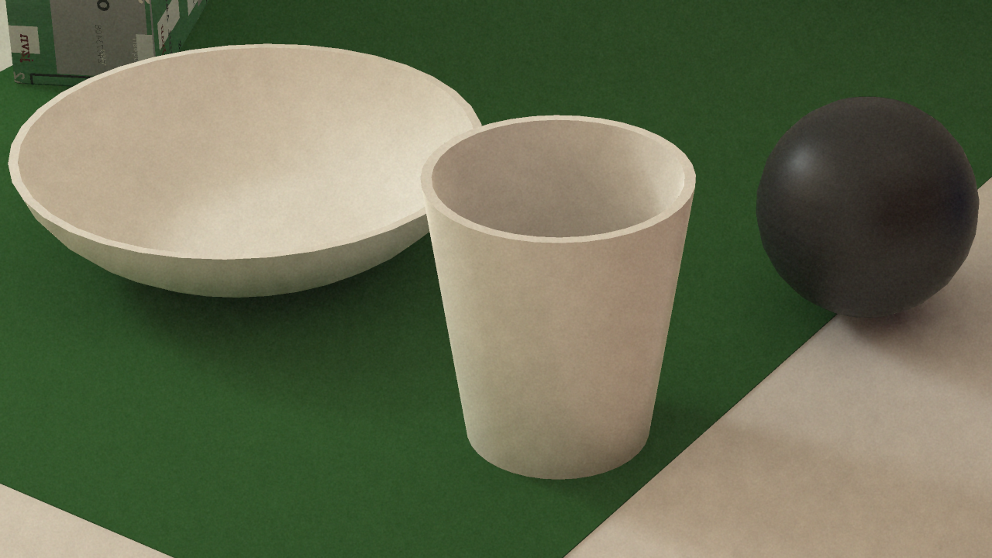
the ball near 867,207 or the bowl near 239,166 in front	ball
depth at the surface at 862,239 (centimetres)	78
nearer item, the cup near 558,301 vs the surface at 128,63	cup near 558,301
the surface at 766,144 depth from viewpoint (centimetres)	92
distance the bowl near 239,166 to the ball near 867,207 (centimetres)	23
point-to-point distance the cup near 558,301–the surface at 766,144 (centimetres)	23
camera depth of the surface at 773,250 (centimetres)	80
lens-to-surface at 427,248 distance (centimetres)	86
